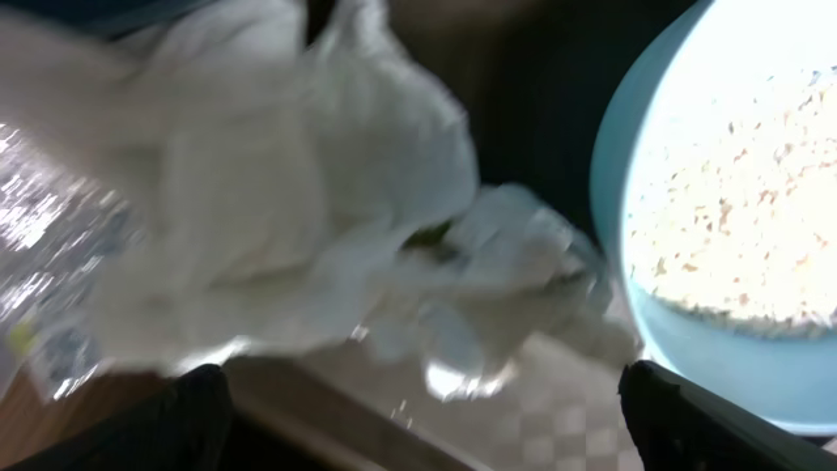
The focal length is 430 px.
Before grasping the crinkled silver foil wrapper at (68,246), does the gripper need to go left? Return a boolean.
True
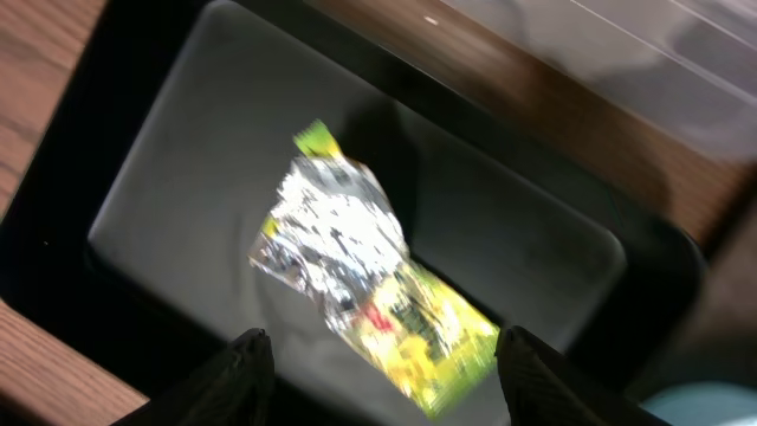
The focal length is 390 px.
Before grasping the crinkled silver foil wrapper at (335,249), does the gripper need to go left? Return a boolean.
True
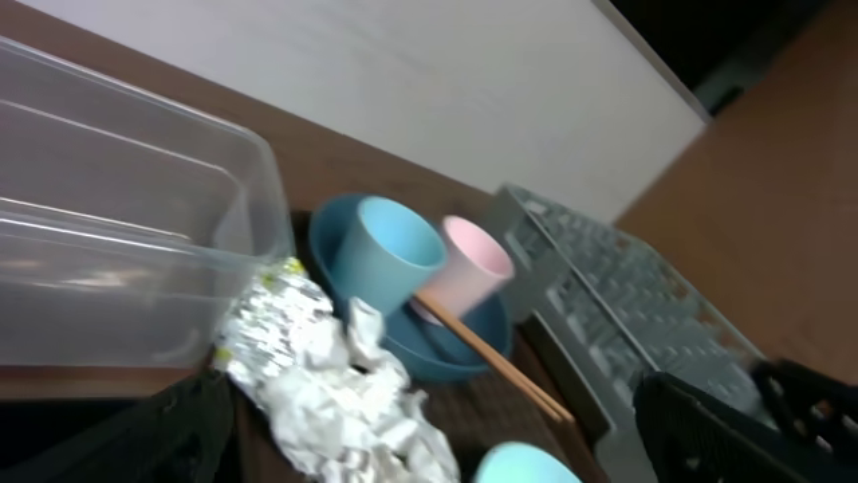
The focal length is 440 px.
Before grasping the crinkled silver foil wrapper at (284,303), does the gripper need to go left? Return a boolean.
True
